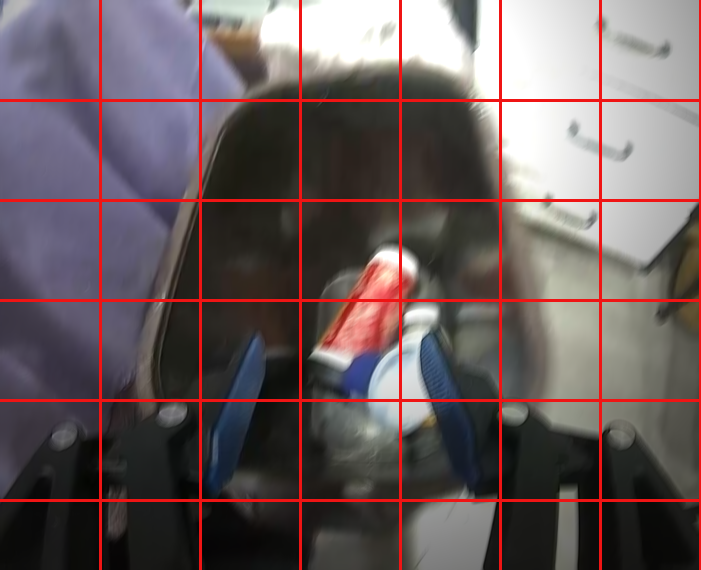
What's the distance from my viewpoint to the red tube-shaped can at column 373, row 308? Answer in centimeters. 42.8
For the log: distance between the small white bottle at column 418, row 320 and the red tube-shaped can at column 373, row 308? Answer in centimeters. 5.4
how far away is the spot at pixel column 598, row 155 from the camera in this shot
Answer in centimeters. 48.6
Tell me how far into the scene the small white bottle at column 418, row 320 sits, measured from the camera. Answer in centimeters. 43.2
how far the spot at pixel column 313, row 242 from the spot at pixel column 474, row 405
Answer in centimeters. 37.9
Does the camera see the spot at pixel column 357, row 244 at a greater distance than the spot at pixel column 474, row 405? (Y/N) Y
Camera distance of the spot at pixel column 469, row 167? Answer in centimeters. 26.4
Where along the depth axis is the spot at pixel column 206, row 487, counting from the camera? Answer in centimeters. 6.5
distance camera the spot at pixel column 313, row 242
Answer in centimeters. 44.9
